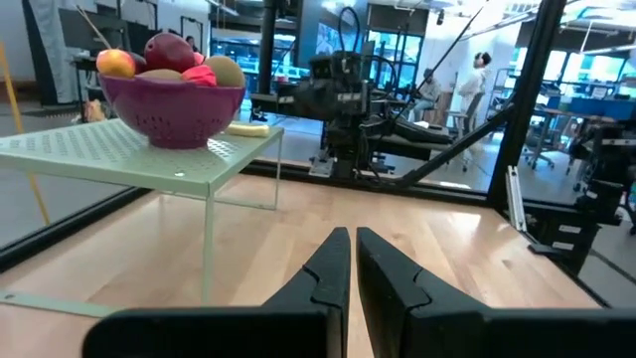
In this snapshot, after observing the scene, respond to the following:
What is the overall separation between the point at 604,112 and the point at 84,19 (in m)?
6.07

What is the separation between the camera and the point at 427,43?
444.5cm

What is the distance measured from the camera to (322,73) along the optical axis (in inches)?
23.98

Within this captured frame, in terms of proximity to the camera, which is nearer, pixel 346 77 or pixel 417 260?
pixel 417 260

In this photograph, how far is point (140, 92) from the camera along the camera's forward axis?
0.948 feet

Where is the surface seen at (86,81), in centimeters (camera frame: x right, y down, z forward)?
(-297.0, -128.6, 404.8)

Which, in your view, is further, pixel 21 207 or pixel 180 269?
pixel 21 207

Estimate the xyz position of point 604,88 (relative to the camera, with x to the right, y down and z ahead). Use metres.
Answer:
(3.741, -1.240, 4.191)

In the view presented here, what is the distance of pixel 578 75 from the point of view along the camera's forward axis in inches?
169.00

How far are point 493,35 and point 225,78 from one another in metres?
4.69

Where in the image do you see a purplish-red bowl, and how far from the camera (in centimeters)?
(184,113), 30.8 centimeters

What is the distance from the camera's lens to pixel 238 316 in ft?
0.12

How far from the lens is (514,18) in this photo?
399.6 cm

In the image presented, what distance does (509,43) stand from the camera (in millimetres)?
4008

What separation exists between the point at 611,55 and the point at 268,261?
18.416ft

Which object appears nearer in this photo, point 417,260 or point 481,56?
point 417,260

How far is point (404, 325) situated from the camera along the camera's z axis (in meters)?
0.06

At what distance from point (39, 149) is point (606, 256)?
3.55m
